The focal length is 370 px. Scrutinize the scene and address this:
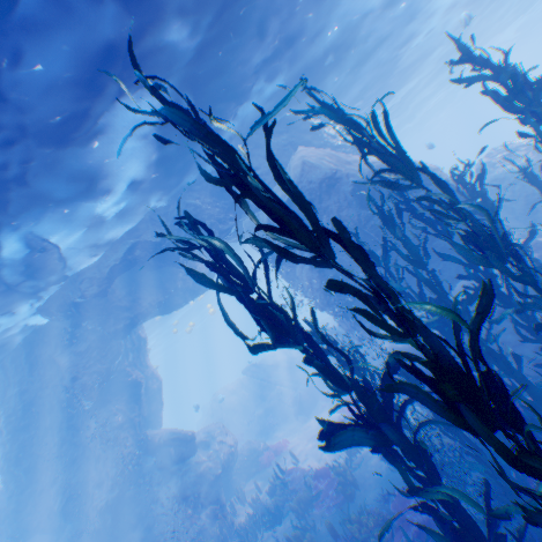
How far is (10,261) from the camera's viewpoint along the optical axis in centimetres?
1138

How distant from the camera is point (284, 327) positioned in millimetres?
4607

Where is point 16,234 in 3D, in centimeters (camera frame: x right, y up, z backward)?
(-773, 113, -1040)

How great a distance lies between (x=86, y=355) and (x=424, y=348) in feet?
58.6

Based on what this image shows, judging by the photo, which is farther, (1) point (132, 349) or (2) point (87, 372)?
(1) point (132, 349)

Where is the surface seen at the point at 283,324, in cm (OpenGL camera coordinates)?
(13, -63, -463)

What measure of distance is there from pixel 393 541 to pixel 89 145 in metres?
12.4

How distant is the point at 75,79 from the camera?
7418 mm

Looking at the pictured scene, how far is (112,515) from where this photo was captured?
17.2 m

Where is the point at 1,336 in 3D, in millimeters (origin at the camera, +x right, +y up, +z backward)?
(-12082, -2935, -15611)

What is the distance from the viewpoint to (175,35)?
8.38m

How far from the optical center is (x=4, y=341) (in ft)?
53.1

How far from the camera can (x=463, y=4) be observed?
21.7 meters

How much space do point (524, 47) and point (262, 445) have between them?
72.0 meters

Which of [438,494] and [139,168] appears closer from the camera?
[438,494]

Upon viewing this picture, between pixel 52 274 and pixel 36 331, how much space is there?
5.32 m

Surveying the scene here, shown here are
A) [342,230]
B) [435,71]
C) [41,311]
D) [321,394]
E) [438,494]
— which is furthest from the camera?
[435,71]

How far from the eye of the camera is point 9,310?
1409 cm

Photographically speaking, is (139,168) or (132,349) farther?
(132,349)

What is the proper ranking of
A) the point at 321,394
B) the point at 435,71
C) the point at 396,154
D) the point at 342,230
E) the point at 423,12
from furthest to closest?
1. the point at 435,71
2. the point at 321,394
3. the point at 423,12
4. the point at 396,154
5. the point at 342,230

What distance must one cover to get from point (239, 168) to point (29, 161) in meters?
8.11

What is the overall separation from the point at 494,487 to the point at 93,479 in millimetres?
17453

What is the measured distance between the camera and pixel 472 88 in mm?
58108
